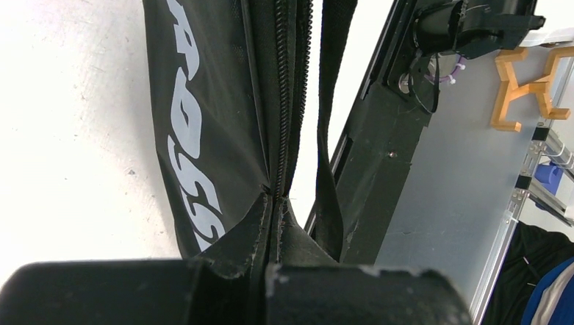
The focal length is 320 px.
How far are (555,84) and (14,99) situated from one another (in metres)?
0.980

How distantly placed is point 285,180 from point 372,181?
0.372 metres

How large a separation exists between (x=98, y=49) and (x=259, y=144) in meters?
0.224

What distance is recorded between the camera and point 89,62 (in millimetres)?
268

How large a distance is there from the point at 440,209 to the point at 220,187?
0.508 metres

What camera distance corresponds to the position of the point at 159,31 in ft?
0.835

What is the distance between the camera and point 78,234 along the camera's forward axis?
11.20 inches

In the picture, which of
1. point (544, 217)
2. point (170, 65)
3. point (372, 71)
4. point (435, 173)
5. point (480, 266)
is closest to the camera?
point (170, 65)

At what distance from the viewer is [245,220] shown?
0.109 m

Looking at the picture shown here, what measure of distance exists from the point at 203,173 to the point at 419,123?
0.401 meters

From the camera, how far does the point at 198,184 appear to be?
0.227 meters

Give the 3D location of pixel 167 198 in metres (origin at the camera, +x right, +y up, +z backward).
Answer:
(-0.121, -0.037, -0.321)

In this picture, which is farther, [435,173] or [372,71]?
[435,173]

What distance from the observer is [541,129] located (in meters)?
0.729

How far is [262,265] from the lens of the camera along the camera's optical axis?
7.3 centimetres

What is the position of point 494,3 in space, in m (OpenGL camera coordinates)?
(0.239, 0.183, -0.365)

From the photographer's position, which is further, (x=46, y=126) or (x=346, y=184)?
(x=346, y=184)

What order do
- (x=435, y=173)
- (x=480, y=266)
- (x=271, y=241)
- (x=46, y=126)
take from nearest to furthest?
1. (x=271, y=241)
2. (x=46, y=126)
3. (x=435, y=173)
4. (x=480, y=266)

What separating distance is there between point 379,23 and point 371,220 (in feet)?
0.928

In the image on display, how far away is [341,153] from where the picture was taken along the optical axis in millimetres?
437

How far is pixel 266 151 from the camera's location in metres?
0.123

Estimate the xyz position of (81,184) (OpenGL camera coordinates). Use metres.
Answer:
(-0.183, -0.019, -0.280)

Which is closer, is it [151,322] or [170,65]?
[151,322]
